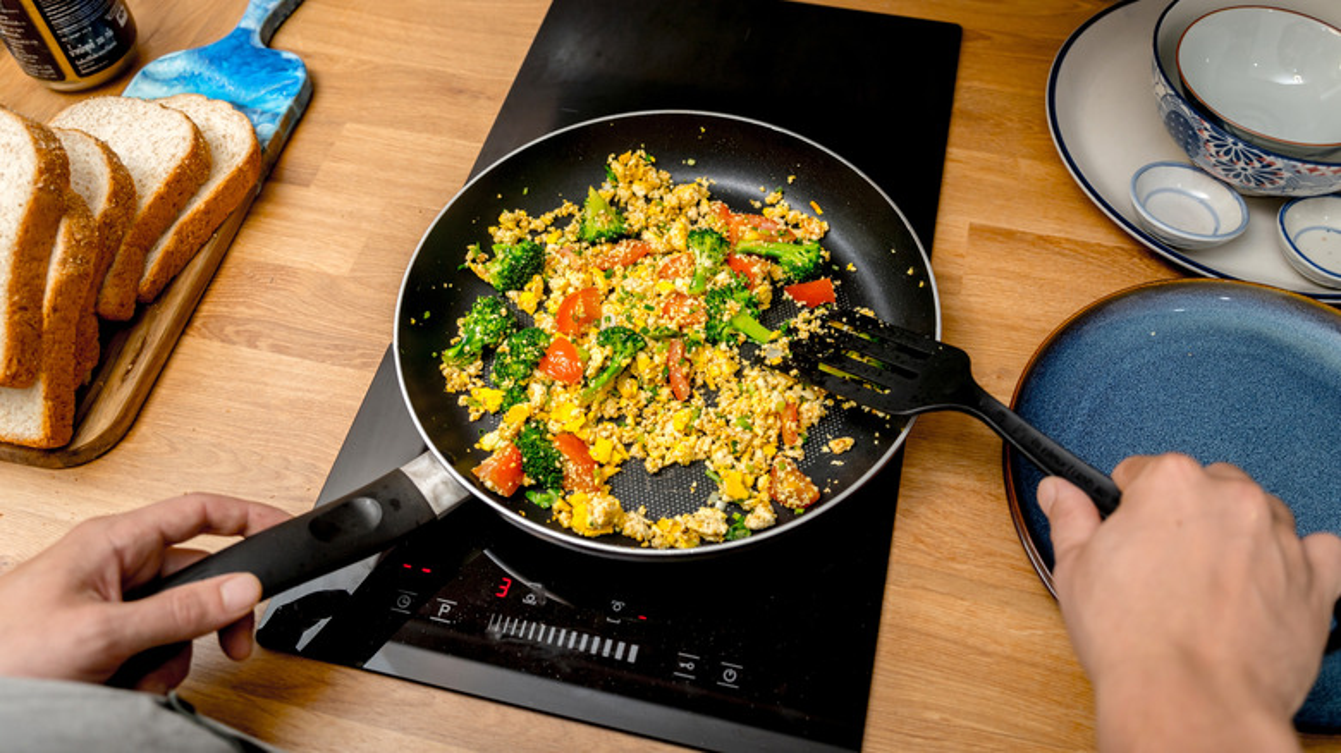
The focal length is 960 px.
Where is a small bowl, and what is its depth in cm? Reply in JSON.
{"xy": [1187, 205], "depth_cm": 52.1}
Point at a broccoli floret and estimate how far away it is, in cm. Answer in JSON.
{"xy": [789, 257], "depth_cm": 52.0}
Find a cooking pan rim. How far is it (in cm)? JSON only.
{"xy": [599, 542], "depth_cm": 43.7}
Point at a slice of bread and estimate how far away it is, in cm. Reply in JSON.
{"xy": [107, 227], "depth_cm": 50.8}
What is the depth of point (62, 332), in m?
0.486
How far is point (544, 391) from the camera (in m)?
0.482
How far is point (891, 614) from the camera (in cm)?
43.8
